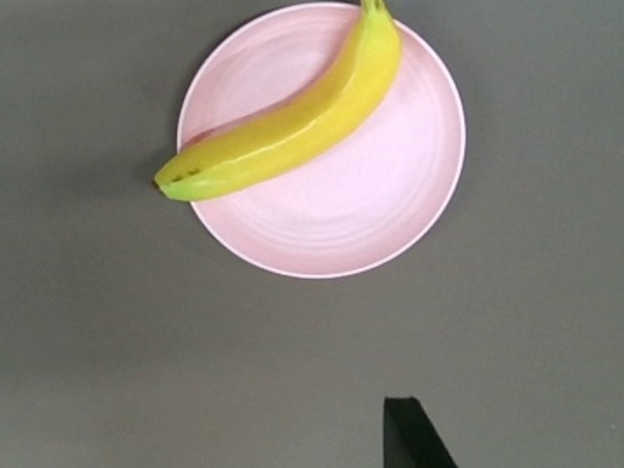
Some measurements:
**Give me the fingertip distance to the pink plate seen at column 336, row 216. Report lengths in inches.**
13.5 inches, roughly.

**In the image from the wrist camera, what shift lines the gripper up on the banana (inches)?**
Slide 1.9 inches to the right and 1.8 inches up.

**From the fingertips, how far forward (along the gripper axis) is the banana (inches)?**
Estimated 11.1 inches.

